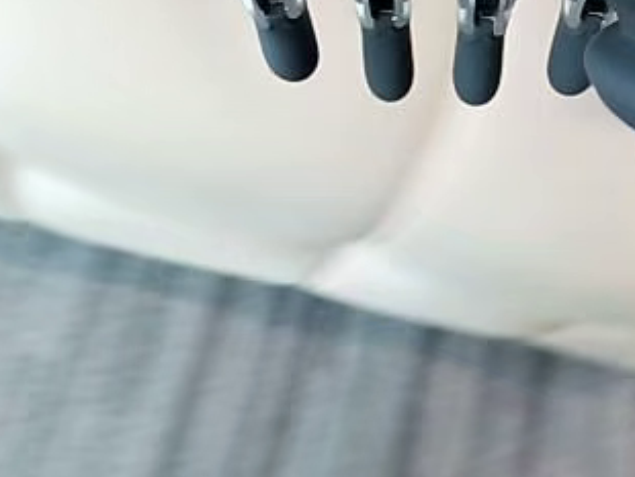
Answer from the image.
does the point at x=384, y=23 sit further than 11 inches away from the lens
No

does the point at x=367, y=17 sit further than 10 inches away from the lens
No

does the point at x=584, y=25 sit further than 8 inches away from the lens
No

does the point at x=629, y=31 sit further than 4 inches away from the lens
No

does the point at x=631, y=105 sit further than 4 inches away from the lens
No

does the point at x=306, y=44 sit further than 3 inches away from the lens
Yes

